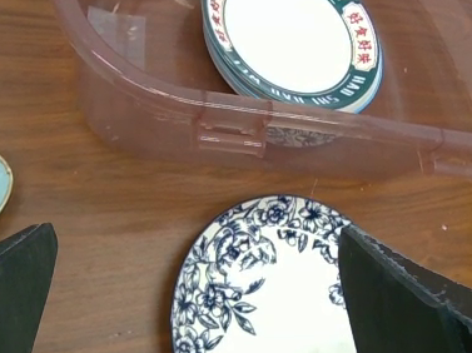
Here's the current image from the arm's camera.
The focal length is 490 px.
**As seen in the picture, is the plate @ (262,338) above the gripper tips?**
No.

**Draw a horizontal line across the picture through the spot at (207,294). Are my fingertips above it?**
Yes.

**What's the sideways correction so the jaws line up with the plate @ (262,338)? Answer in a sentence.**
The lateral move that lines the hand up with the plate @ (262,338) is 4.2 centimetres right.

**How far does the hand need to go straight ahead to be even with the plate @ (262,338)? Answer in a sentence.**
The approach-axis offset between the TCP and the plate @ (262,338) is 7.5 centimetres.

